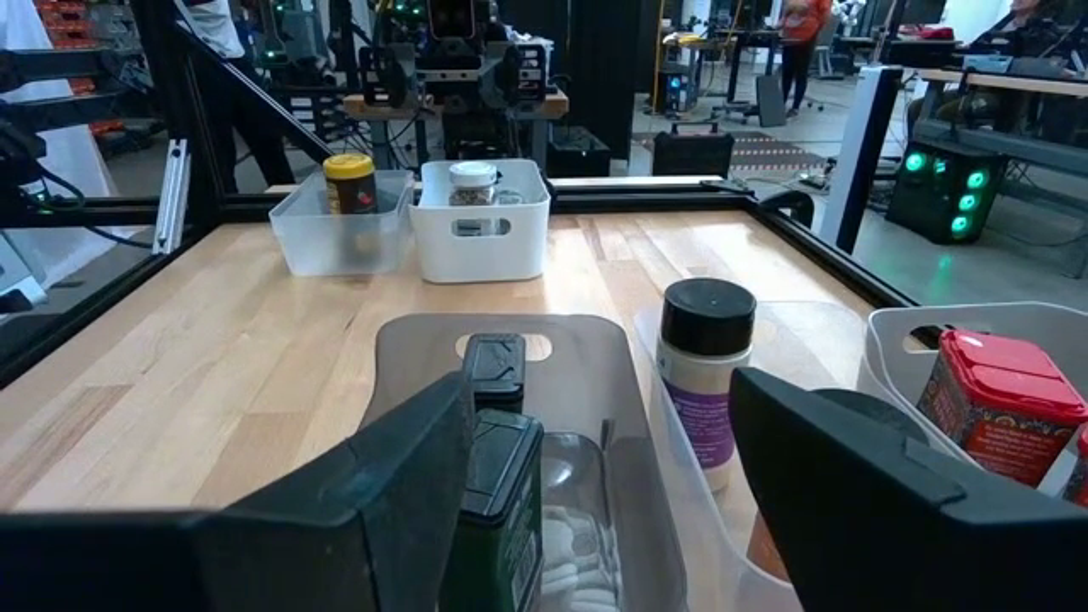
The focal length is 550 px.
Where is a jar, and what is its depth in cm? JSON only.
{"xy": [473, 175], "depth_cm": 50.9}
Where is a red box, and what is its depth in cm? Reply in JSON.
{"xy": [1003, 402], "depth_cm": 24.5}
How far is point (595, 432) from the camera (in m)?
0.341
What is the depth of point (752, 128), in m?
4.688
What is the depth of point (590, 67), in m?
3.080
